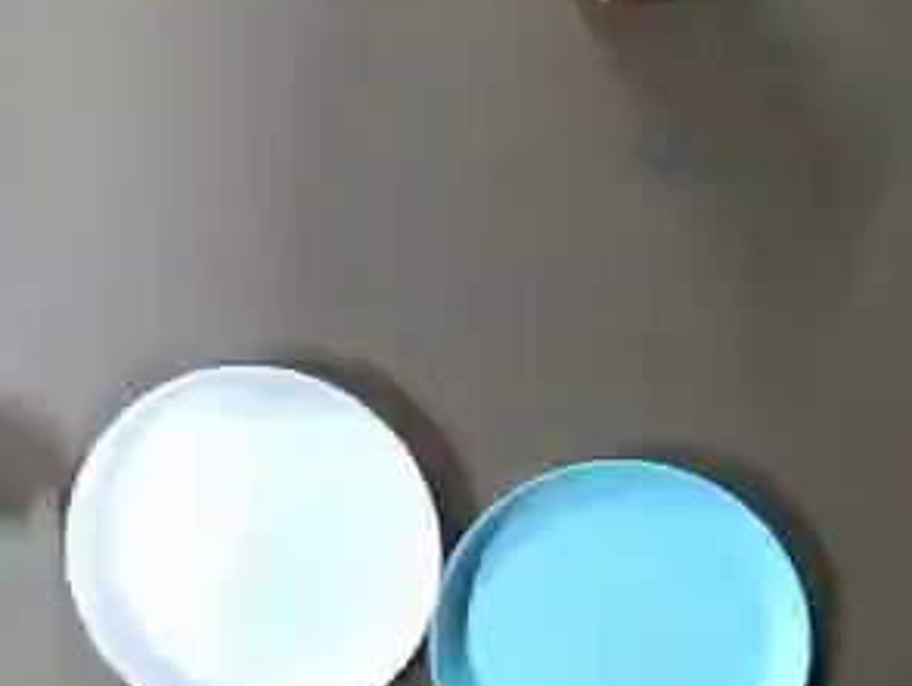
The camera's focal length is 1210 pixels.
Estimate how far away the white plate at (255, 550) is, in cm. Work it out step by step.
Physical span ≈ 18.5 cm
Opposite edges: (66, 549), (438, 549)
Span in pixels = 438 − 66 = 372 px
Depth = focal length × physical span ÷ span in pixels = 1210 × 18.5 ÷ 372 = 60.2 cm
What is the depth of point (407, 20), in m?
0.571
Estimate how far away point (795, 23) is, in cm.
56.1
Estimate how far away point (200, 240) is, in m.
0.589
